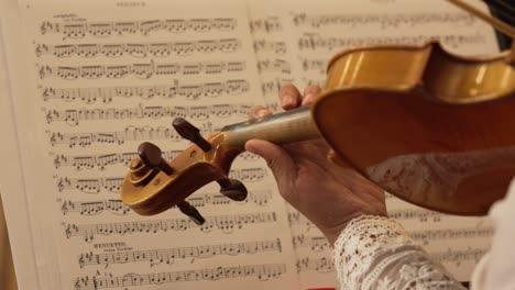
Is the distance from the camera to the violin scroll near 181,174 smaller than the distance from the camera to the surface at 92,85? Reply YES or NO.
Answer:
YES.
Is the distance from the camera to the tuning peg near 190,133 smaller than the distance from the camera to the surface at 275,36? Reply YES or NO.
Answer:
YES.
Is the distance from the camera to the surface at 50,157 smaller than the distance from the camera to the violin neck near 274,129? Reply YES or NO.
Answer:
NO.
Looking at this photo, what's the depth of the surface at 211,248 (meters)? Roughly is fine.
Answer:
1.3 metres or so.
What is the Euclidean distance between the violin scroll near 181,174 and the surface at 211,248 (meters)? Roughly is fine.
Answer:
I get 0.2 metres.
